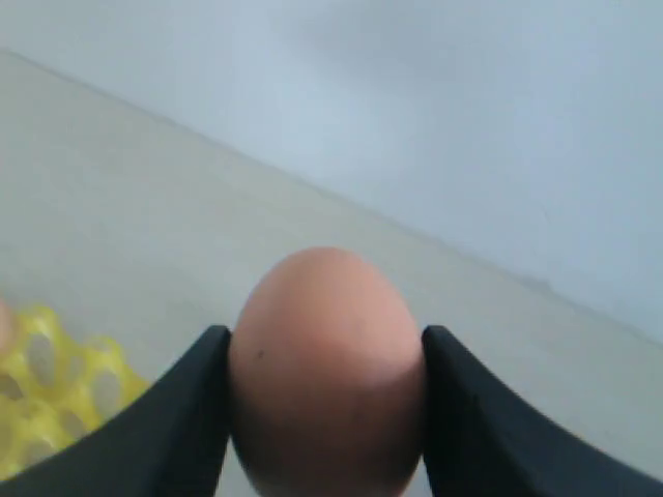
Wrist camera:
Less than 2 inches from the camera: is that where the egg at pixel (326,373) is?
No.
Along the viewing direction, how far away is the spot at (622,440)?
12.9 inches.
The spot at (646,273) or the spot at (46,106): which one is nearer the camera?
The spot at (646,273).
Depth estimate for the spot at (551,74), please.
12.6 inches.
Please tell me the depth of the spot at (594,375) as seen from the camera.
14.4 inches.
